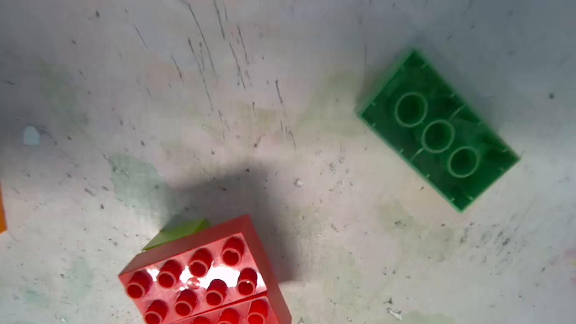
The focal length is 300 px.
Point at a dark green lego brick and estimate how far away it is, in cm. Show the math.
Pixel: (418, 114)
Edges: (382, 77), (487, 187)
Size in pixels = √((487 - 382)² + (187 - 77)²) = 152 px
Physical size ≈ 6.5 cm
Depth = focal length × physical size / size in pixels = 300 × 6.5 / 152 = 12.8 cm
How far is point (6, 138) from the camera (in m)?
0.168
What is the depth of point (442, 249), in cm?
16.9
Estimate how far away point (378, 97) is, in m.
0.126
